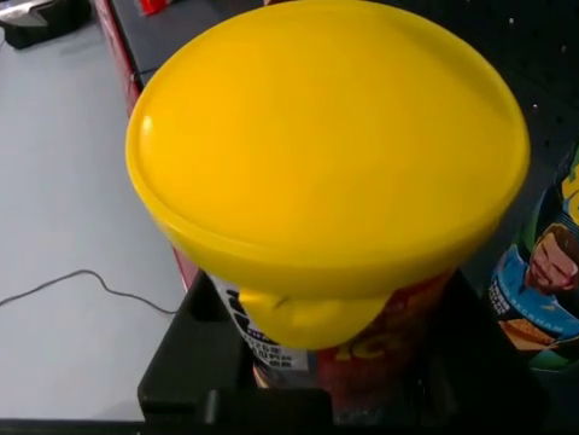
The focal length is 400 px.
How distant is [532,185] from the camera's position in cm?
32.3

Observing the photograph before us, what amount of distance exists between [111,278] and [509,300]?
135.5cm

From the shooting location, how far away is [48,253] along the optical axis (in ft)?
4.785

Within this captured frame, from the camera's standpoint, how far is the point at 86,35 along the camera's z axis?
240.9cm

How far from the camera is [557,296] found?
185 millimetres

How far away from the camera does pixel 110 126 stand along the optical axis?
186.2cm

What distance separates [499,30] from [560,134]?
0.101 metres

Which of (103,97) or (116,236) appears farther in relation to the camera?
(103,97)

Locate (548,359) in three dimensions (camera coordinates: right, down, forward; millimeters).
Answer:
(146, 80, 225)

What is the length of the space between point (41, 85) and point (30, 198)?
2.801 ft

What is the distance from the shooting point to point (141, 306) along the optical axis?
1273mm

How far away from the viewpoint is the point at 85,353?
3.968ft

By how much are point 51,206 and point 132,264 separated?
20.62 inches

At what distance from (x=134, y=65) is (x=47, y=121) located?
179.9cm

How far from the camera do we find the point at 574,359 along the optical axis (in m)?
0.220

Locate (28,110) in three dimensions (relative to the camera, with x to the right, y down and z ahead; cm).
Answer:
(-134.4, -54.9, 201.9)

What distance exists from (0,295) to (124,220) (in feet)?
1.583

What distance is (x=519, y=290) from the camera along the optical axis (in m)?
0.211

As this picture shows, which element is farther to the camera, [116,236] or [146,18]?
[116,236]

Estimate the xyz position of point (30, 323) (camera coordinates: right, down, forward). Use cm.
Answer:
(-85.3, 34.8, 129.5)

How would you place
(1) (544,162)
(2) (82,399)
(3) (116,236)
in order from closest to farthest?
(1) (544,162), (2) (82,399), (3) (116,236)

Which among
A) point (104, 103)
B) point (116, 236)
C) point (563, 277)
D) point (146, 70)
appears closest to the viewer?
point (563, 277)
